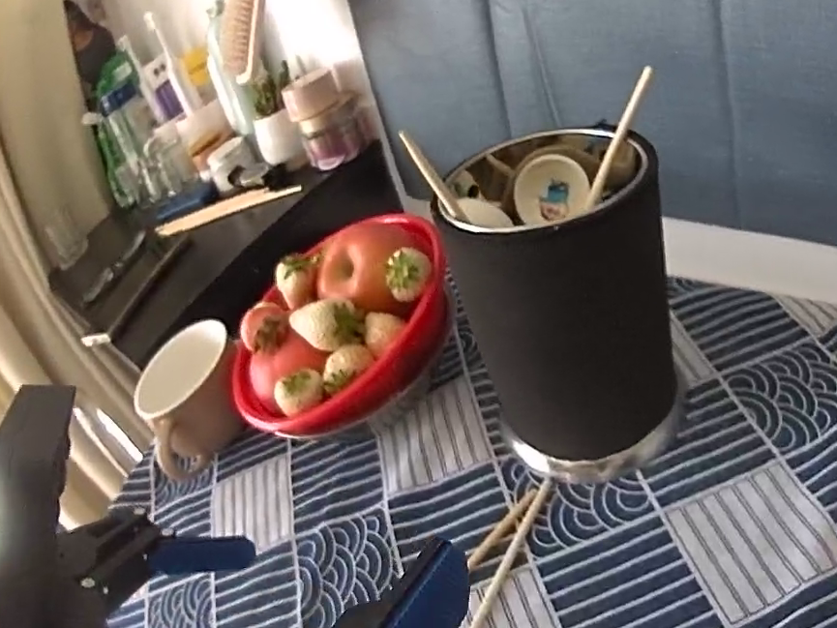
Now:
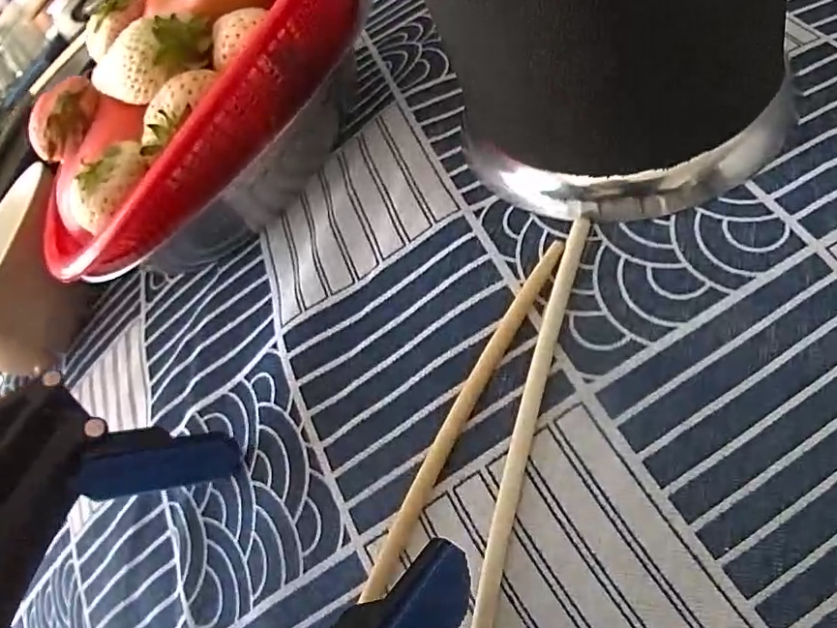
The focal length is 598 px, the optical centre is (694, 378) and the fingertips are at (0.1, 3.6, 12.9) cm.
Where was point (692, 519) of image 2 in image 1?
out of view
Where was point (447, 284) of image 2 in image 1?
[478, 497]
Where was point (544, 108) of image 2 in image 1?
[535, 416]
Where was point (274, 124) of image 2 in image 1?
[398, 388]
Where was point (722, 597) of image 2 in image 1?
out of view
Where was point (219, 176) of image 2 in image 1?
[365, 410]
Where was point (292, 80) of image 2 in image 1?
[410, 366]
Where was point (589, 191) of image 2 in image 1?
[555, 465]
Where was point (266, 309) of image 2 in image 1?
[378, 482]
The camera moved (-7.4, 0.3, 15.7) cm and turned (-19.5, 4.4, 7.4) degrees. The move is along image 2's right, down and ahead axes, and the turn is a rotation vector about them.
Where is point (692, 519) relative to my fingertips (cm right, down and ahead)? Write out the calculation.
In image 1: out of view, so can't triangulate
Depth by eye ≈ 13.3 cm
Right of the camera = (x − centre x) × depth ÷ focal length = (692 − 694) × 13.3 ÷ 598 = 0.0 cm
Down from the camera = (y − centre y) × depth ÷ focal length = (519 − 378) × 13.3 ÷ 598 = 3.1 cm
Offset = (right, down, depth) − fingertips = (0.0, 3.1, 13.3) − (0.1, 3.6, 12.9) = (-0.1, -0.5, 0.4) cm
Would the fingertips close on that exact spot? yes
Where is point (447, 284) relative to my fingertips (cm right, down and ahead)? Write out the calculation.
In image 1: (478, 497)
Lens distortion: too large to triangulate
Depth by eye ≈ 16.0 cm
Right of the camera ≈ -7.1 cm
Down from the camera ≈ -2.7 cm
Offset = (right, down, depth) − fingertips = (-7.1, -2.7, 16.0) − (0.1, 3.6, 12.9) = (-7.2, -6.3, 3.1) cm
Would the fingertips close on that exact spot? no
